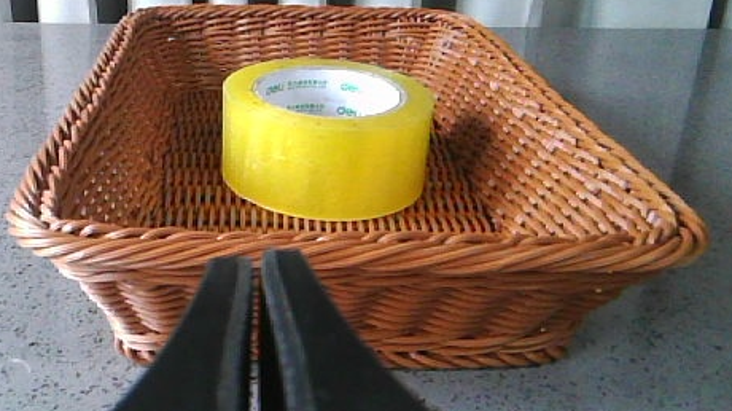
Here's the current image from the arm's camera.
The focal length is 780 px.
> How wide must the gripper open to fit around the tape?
about 10.3cm
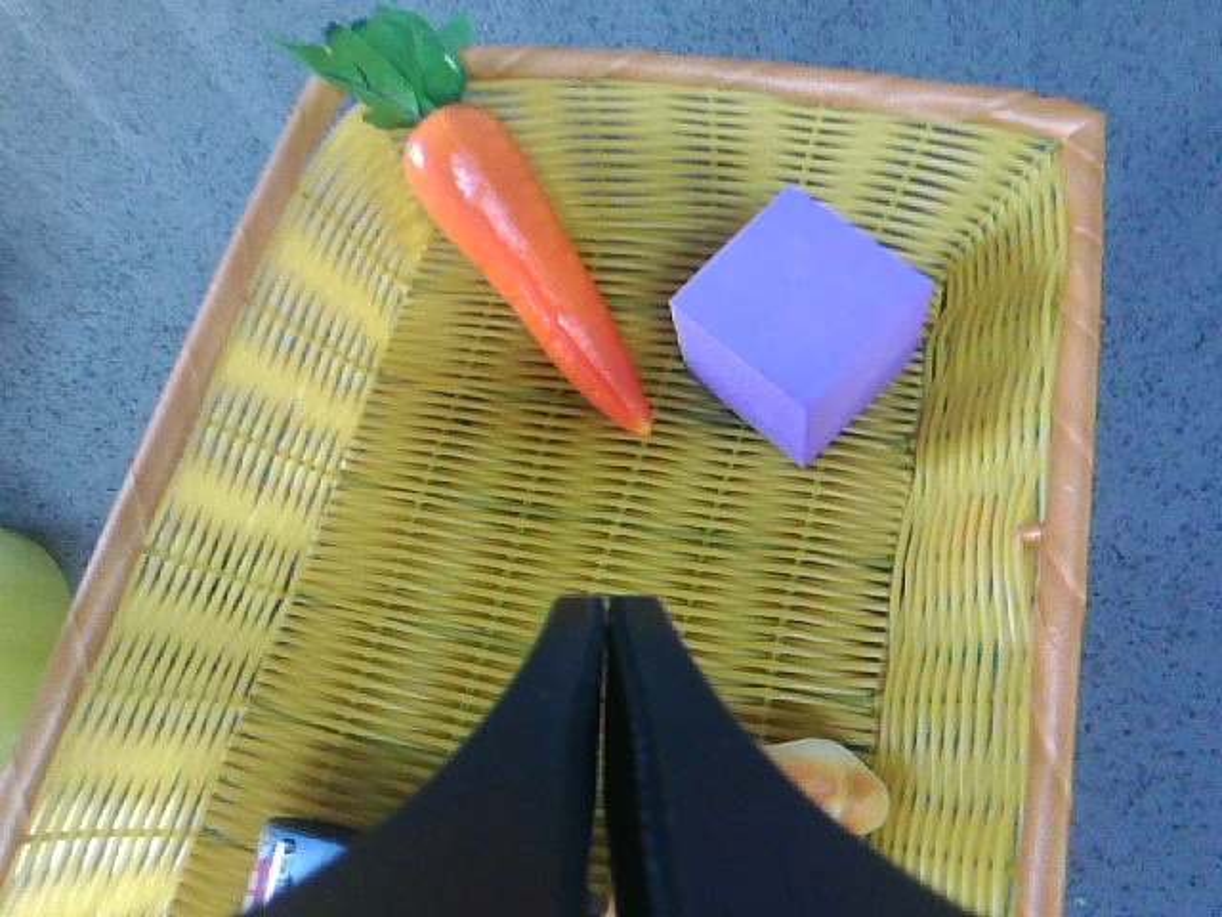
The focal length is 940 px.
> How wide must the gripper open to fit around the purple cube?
about 7.6cm
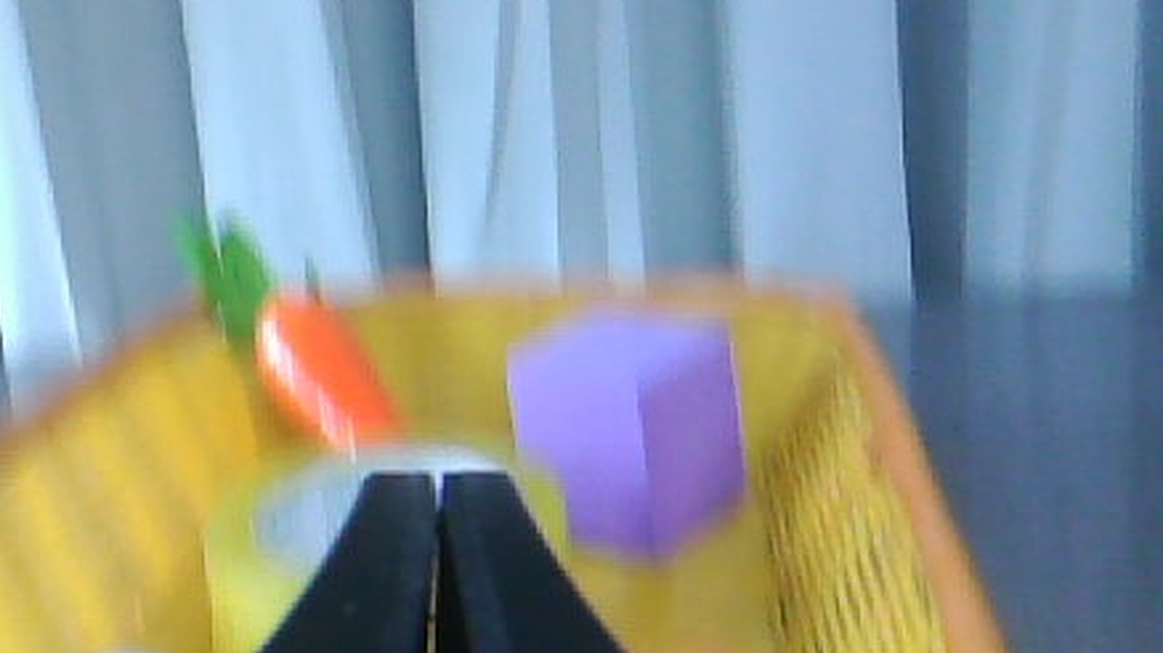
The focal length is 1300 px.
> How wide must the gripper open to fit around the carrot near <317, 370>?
about 3.9cm
